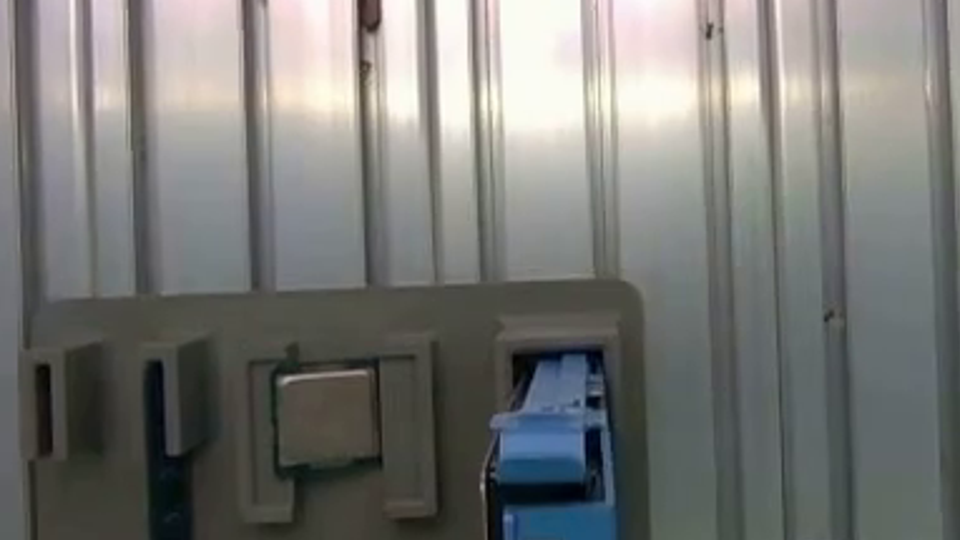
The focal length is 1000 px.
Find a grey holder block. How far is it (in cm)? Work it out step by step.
Position in the image: (59, 415)
Edges: (61, 347), (61, 460)
Apparent size = 460 - 347 = 113 px
Actual size ≈ 3.6 cm
Depth = focal length × actual size / apparent size = 1000 × 3.6 / 113 = 31.9 cm
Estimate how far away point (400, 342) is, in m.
0.33
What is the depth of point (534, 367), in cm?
30.5
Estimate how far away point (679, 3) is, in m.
0.35
